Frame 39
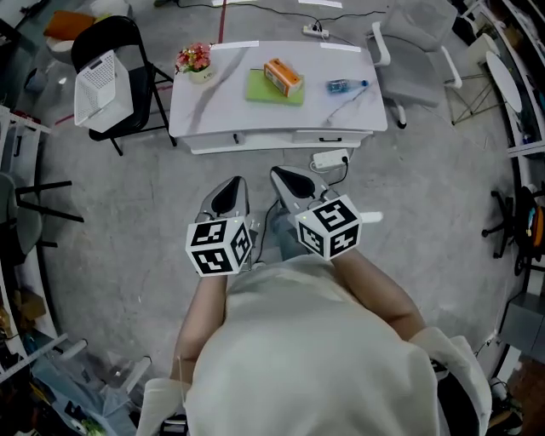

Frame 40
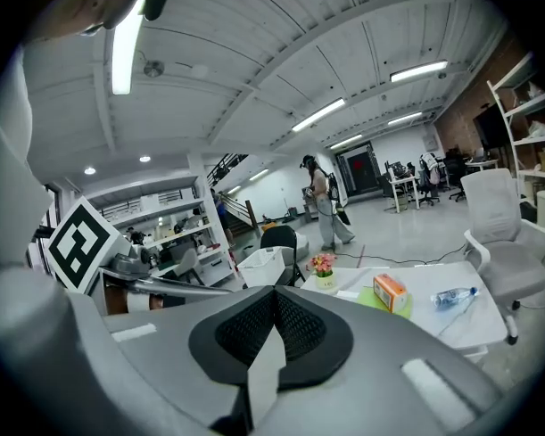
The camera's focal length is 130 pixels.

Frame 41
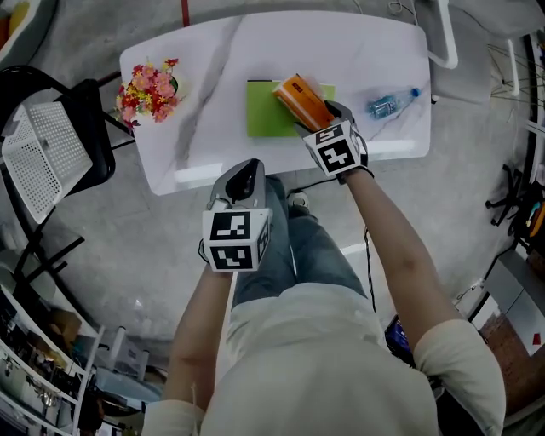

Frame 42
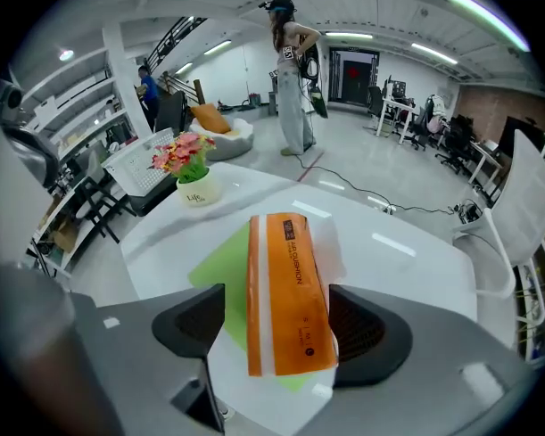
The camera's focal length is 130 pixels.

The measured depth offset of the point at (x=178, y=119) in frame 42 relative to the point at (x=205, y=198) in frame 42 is 0.1 m.
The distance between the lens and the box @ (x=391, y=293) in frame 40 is 0.4 m.
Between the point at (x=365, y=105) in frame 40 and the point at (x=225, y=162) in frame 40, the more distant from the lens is the point at (x=225, y=162) in frame 40.
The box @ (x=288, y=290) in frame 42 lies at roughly 0.1 m from the camera.
